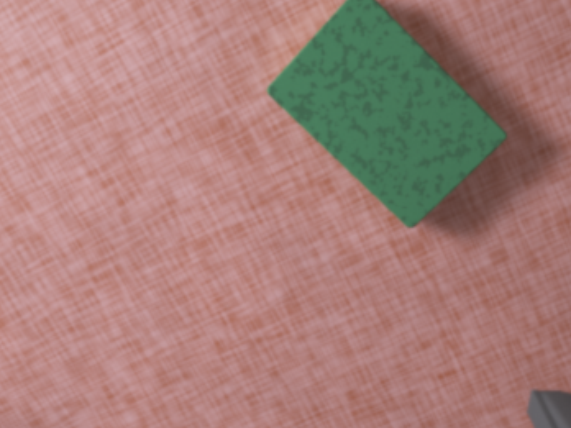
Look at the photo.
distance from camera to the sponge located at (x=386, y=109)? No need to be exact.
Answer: 33 centimeters.
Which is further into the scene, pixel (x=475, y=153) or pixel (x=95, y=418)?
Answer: Pixel (x=95, y=418).
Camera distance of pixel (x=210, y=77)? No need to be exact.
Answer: 36 centimeters.
